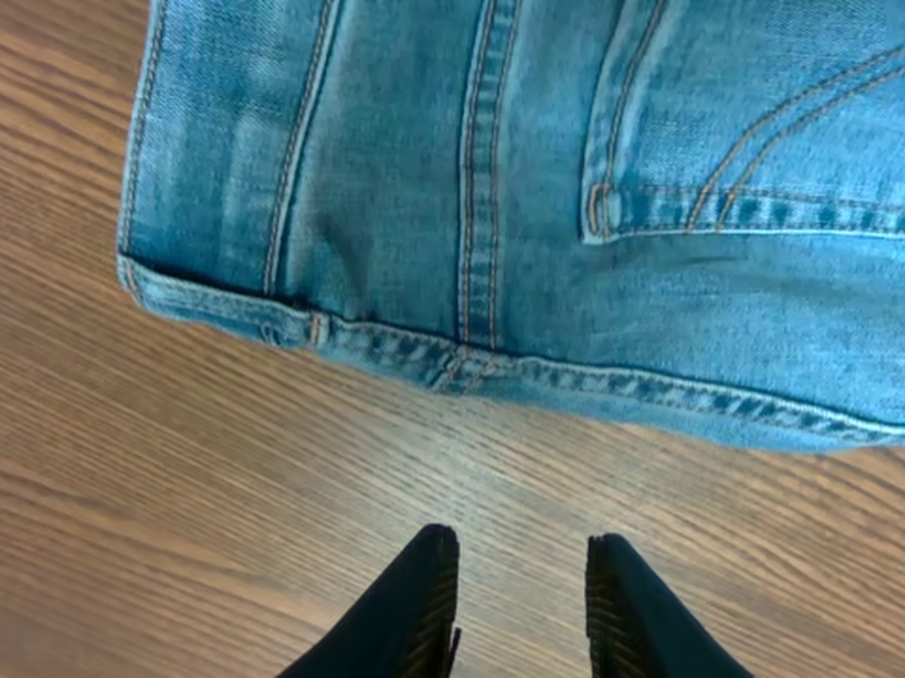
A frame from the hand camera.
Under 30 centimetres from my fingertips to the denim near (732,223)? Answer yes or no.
Yes
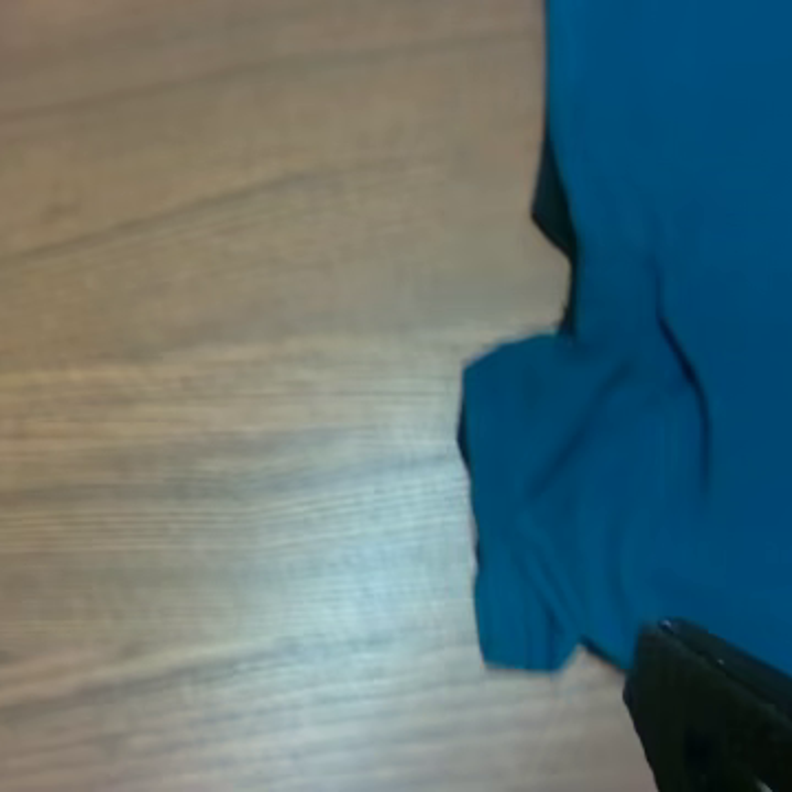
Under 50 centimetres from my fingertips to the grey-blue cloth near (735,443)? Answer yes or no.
Yes
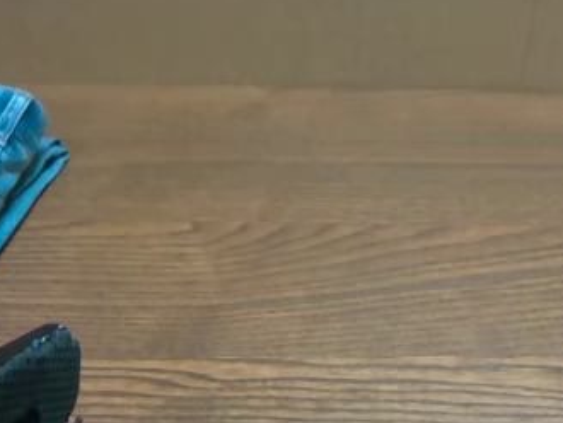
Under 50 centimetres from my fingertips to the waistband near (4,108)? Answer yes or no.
Yes
